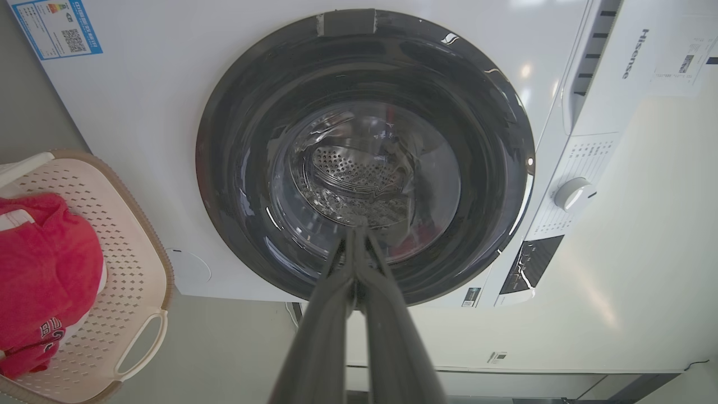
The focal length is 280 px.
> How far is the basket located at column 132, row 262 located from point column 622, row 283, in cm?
113.9 cm
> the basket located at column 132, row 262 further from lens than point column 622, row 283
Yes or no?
No
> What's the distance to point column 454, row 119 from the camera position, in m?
0.381 m
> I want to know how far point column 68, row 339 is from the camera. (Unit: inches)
16.2 in
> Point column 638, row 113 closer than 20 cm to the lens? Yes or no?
No
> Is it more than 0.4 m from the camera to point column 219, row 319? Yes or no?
Yes
